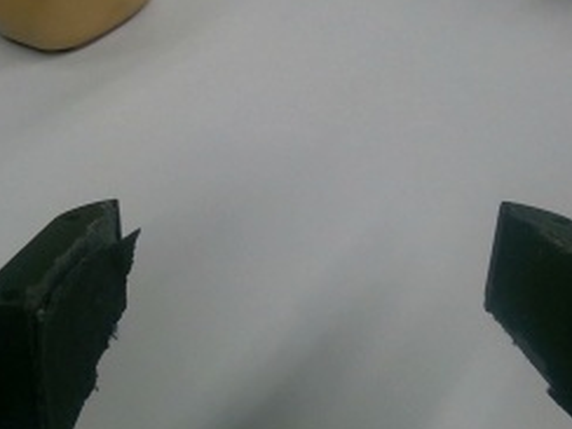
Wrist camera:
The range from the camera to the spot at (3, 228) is 17 cm.
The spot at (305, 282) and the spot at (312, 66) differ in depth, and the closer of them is the spot at (305, 282).
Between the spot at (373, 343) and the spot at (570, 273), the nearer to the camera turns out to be the spot at (570, 273).
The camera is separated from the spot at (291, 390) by 16 cm.
